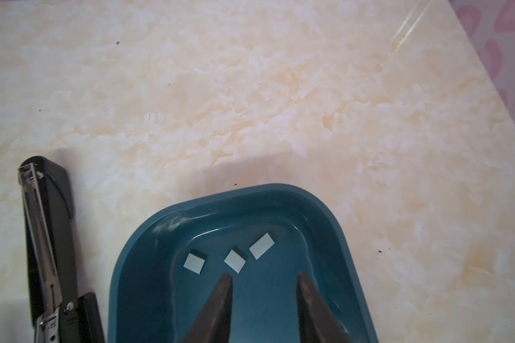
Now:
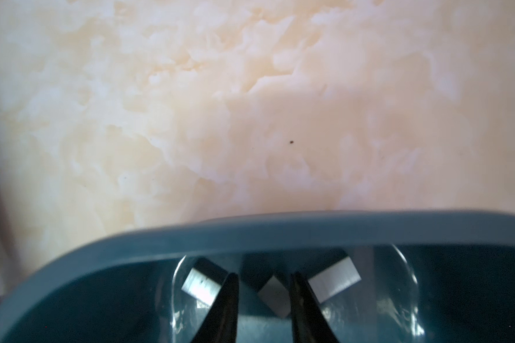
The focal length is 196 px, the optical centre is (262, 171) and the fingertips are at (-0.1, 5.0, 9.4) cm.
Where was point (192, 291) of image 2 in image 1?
[189, 266]
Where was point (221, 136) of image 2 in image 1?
[201, 186]
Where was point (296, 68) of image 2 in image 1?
[234, 152]
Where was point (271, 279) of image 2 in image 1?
[231, 251]
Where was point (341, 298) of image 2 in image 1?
[267, 255]
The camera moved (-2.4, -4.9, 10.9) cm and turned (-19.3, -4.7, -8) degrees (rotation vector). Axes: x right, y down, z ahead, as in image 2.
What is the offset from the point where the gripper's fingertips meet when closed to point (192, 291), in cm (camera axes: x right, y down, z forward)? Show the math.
Match in image 1: (189, 266)
Lens distortion: small
Corrected for the turn = (189, 266) rotated by (19.3, 4.7, 8) degrees = (206, 184)
Shift in y = 184 - 291 = -107 px
Pixels from centre = 184 - 171 = 13 px
Depth = (focal length × move down - pixels from centre × move ahead) / shift = (196 × (-4.9) - 13 × 10.9) / (-107) = (-960.4 - 141.7) / (-107) = -1102.1 / (-107) = 10.3 cm
Right of the camera ≈ -3.7 cm
Down from the camera ≈ 5.9 cm
From the fingertips = (right, down, depth) - fingertips = (-3.7, 5.9, 10.3) - (-0.1, 5.0, 9.4) = (-3.6, 0.9, 0.9) cm
Would the fingertips close on that exact spot? maybe
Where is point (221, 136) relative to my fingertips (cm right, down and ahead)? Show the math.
Match in image 1: (201, 186)
Lens distortion: small, but non-square pixels can throw off triangulation
Estimated depth ≈ 10.7 cm
Right of the camera = (x - centre x) × depth / focal length = (221 - 262) × 10.7 / 196 = -2.2 cm
Down from the camera = (y - centre y) × depth / focal length = (136 - 171) × 10.7 / 196 = -1.9 cm
From the fingertips = (right, down, depth) - fingertips = (-2.2, -1.9, 10.7) - (-0.1, 5.0, 9.4) = (-2.1, -6.9, 1.3) cm
Would the fingertips close on that exact spot? no
